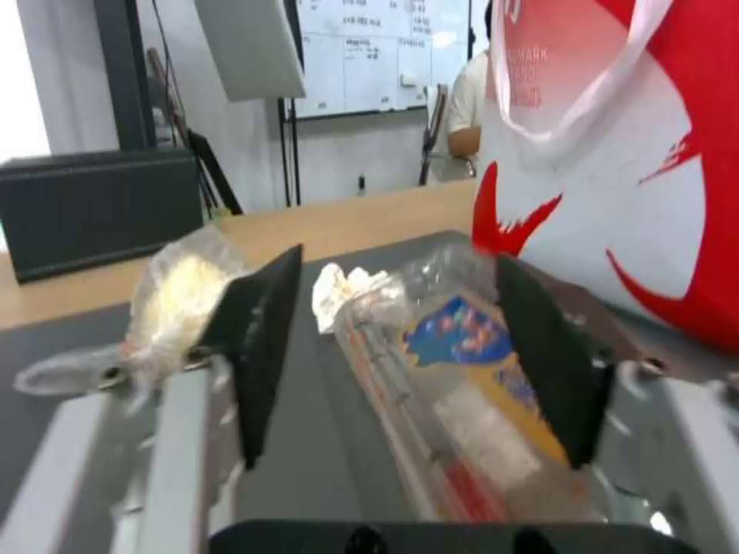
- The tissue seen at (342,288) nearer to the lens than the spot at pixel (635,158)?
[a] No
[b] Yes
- a
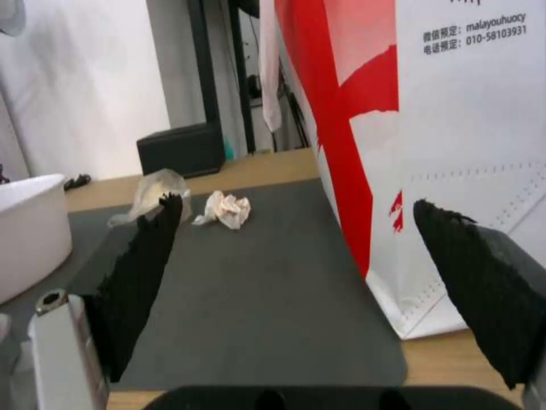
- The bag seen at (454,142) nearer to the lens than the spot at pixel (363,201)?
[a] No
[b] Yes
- b
